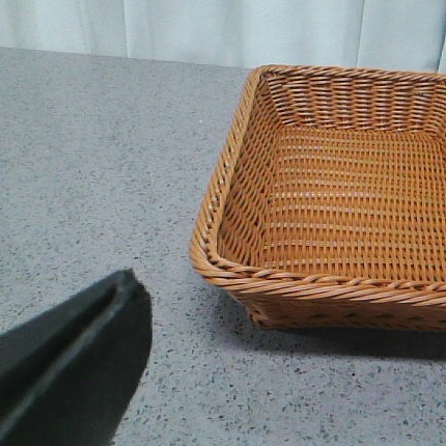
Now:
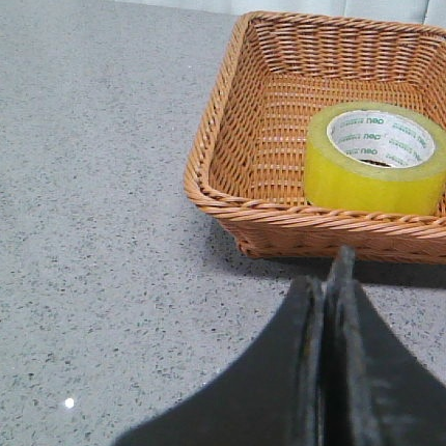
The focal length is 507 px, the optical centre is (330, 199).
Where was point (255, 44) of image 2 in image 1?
[267, 97]
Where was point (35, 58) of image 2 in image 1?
[45, 117]
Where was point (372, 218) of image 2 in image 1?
[397, 287]
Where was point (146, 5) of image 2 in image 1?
[159, 61]
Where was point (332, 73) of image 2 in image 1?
[346, 124]
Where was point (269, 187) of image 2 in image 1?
[282, 247]
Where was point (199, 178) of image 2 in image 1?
[207, 245]
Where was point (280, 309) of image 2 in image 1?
on the gripper
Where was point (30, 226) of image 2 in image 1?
[27, 298]
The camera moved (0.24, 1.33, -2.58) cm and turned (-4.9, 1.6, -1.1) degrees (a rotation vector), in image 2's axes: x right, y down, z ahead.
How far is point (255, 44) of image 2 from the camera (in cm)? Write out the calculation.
In image 1: (267, 97)
Lens distortion: small
With the camera's turn undone = (267, 97) rotated by (4.9, -1.6, 1.1) degrees = (253, 49)
Disparity in y = 49 − 44 = 5 px, too small to triangulate
Depth by eye ≈ 53.6 cm
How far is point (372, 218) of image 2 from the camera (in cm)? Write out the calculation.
In image 1: (397, 287)
Lens distortion: small
With the camera's turn undone = (397, 287) rotated by (4.9, -1.6, 1.1) degrees = (381, 244)
Disparity in y = 244 − 218 = 26 px
Pixels from centre = 244 − 199 = 45 px
Depth = (focal length × move down − pixels from centre × move ahead) / disparity = (507 × 1.33 − 45 × (-2.58)) / 26 = (674.31 − (-116.1)) / 26 = 790.41 / 26 = 30.4 cm
